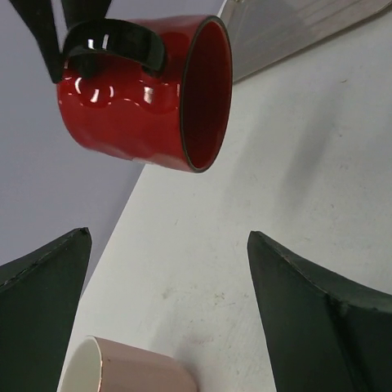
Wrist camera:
Is the surface at 305,353 nearer than 0.2 metres to the camera or not? Answer in JSON. Answer: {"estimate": true}
Let me know the depth of the mug @ 143,93. [m] Answer in JSON. Answer: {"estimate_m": 0.16}
Range to the surface at 53,243? [m] Answer in JSON. Answer: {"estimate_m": 0.12}
The surface at 204,105 and the surface at 11,180: which is further from the camera? Answer in JSON. Answer: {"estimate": "surface at 11,180"}
Would you say the surface at 377,130 or the surface at 1,238 is farther from the camera? Answer in JSON. Answer: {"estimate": "surface at 1,238"}
Is the surface at 1,355 at less than 0.04 metres from the camera? Answer in JSON. Answer: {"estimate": false}
